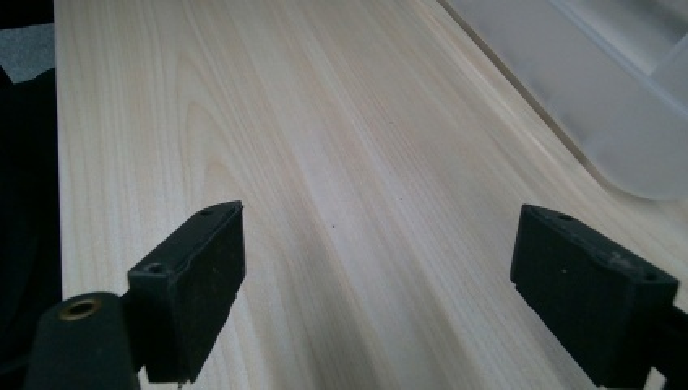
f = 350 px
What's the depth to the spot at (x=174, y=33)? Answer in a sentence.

In this image, the depth of the spot at (x=174, y=33) is roughly 21.9 centimetres.

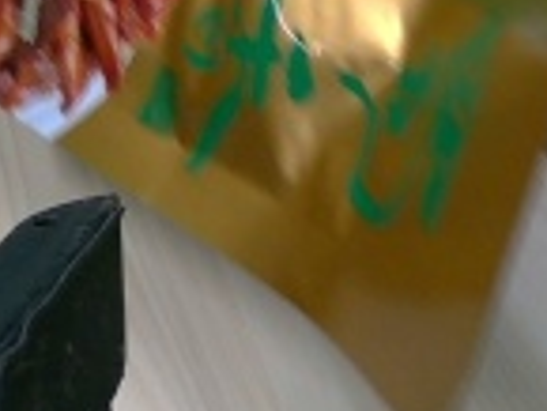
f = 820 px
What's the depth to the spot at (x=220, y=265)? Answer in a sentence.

In this image, the depth of the spot at (x=220, y=265) is roughly 22.9 centimetres.

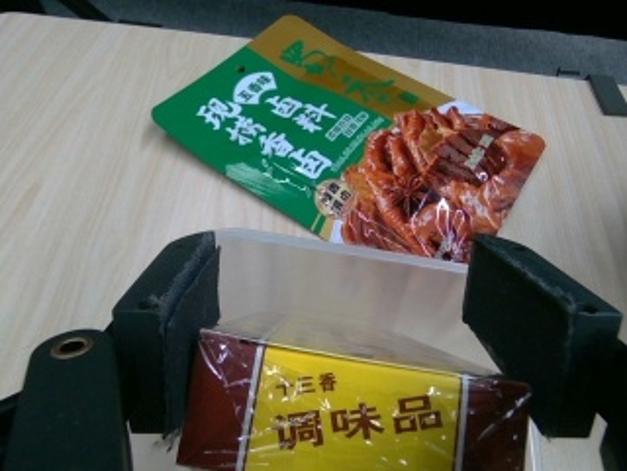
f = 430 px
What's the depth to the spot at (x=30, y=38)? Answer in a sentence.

In this image, the depth of the spot at (x=30, y=38) is roughly 33.1 centimetres.

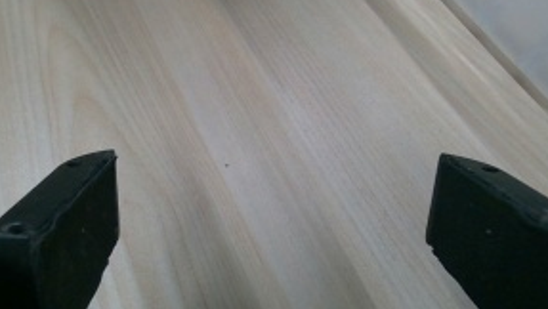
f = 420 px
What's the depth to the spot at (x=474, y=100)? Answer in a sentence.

In this image, the depth of the spot at (x=474, y=100) is roughly 16.5 centimetres.

